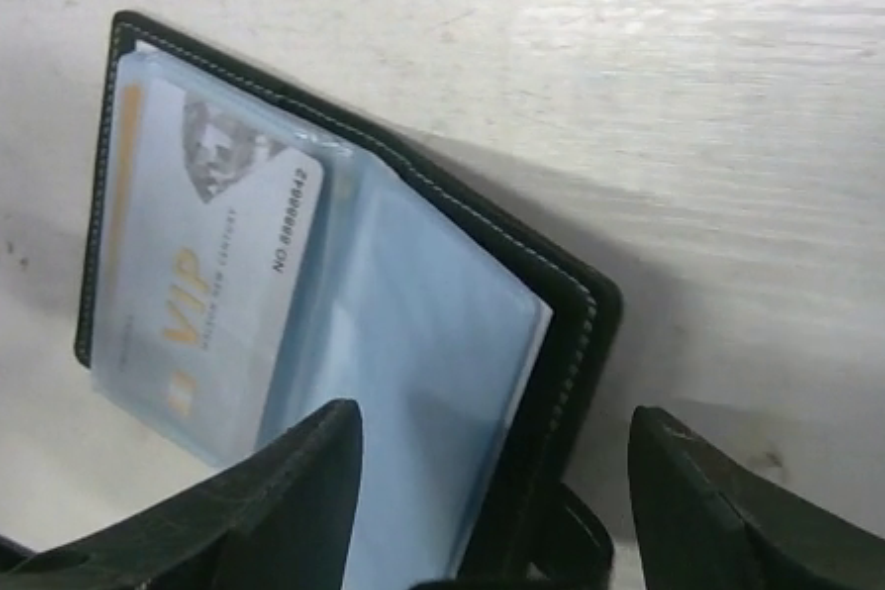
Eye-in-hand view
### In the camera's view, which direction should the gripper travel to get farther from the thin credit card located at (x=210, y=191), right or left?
right

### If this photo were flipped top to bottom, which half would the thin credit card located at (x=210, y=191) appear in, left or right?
left

